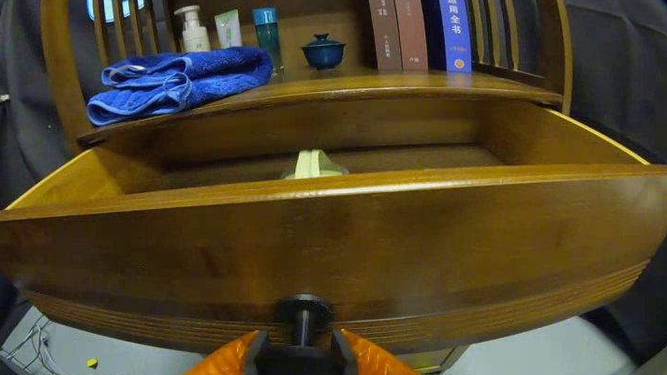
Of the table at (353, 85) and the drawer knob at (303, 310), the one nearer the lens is the drawer knob.
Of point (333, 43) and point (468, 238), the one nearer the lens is point (468, 238).
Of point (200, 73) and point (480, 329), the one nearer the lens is point (480, 329).
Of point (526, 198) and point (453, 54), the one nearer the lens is point (526, 198).
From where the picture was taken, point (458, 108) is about 38.0 centimetres away.
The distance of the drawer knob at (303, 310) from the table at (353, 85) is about 22.7 centimetres.
